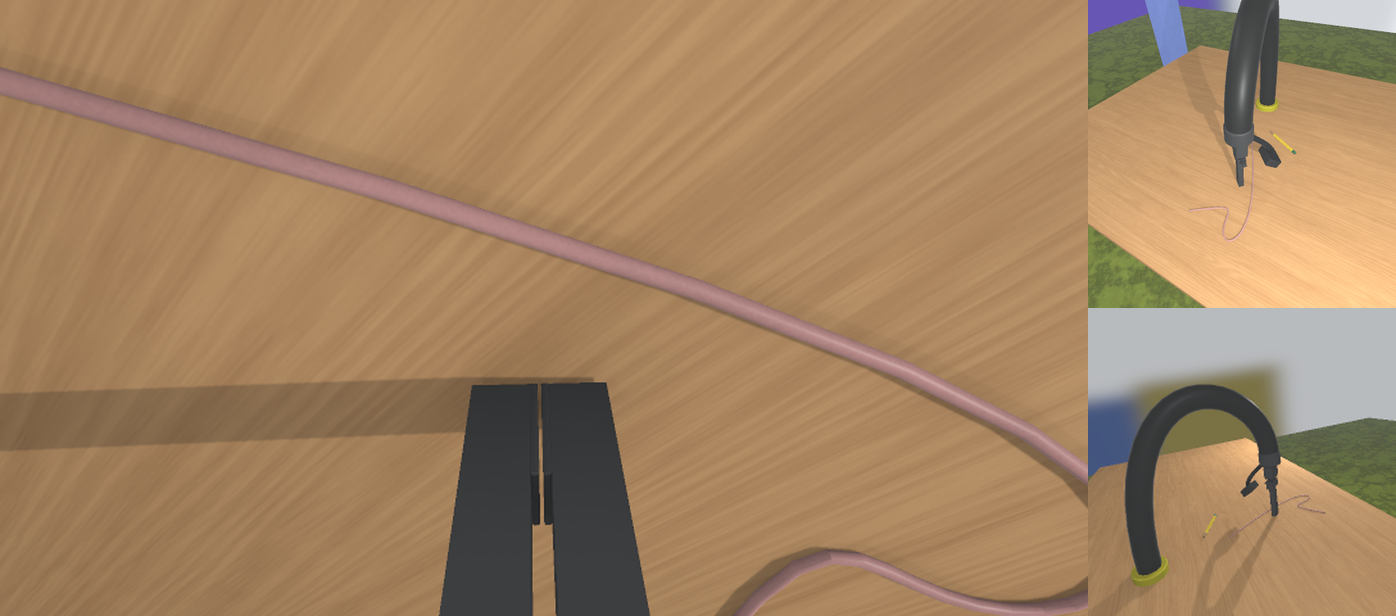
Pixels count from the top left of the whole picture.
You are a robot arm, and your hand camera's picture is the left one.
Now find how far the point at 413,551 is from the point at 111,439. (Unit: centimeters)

roughly 7.6 centimeters

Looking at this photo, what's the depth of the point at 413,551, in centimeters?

roughly 13.7 centimeters

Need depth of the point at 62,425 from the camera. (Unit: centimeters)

roughly 11.1 centimeters

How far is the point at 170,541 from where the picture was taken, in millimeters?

roughly 136 millimeters

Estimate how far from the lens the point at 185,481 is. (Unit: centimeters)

roughly 12.1 centimeters

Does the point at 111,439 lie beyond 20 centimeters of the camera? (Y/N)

N

